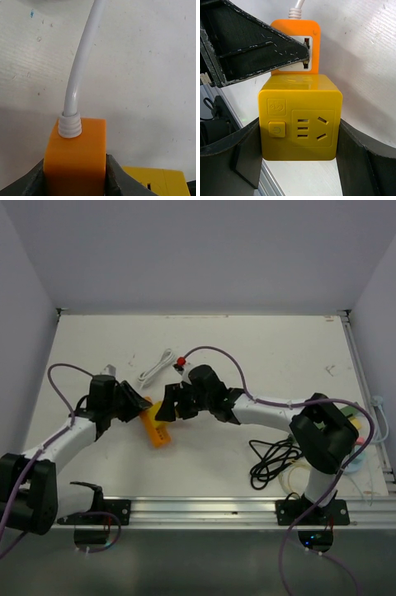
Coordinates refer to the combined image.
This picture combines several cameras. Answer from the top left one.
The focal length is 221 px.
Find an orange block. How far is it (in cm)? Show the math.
Pixel: (77, 150)
Opposite edges: (47, 186), (104, 186)
Size in the image = 104 - 47 = 57 px
True size: about 2.9 cm
Distance = focal length * true size / size in the image = 221 * 2.9 / 57 = 11.2 cm
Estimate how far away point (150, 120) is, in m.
0.31
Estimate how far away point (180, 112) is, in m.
0.36
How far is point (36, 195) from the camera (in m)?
0.10
